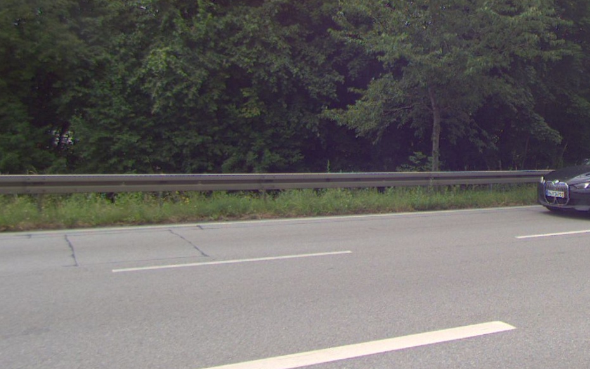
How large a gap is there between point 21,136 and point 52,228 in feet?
37.6

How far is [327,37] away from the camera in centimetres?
2104

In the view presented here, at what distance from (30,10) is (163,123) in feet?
16.2

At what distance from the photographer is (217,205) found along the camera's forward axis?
40.3ft

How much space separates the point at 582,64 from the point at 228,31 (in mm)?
14449

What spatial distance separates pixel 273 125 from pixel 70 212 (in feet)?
44.4

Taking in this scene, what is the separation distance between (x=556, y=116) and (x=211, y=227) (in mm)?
23623

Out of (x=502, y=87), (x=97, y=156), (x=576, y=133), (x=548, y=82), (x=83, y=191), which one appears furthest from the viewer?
(x=576, y=133)

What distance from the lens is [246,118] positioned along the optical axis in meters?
22.0

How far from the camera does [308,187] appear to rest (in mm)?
13528

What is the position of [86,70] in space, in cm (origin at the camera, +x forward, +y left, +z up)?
(2110, 646, 350)

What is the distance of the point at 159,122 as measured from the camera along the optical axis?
21370 millimetres

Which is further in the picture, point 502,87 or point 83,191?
point 502,87

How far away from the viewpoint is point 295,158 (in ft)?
73.4

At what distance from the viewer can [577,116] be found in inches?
1009

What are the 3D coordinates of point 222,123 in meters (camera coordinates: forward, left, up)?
(22.08, 2.40, 2.02)

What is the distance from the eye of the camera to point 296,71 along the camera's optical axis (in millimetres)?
19845

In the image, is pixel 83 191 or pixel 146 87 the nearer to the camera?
pixel 83 191

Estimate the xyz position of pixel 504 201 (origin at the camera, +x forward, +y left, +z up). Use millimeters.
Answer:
(13845, -4815, -403)

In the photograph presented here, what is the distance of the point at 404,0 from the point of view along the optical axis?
648 inches

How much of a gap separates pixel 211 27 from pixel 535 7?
10895 millimetres

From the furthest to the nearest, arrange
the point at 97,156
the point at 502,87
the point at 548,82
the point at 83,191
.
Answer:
the point at 548,82 > the point at 97,156 > the point at 502,87 > the point at 83,191

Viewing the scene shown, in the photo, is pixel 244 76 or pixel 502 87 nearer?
pixel 502 87
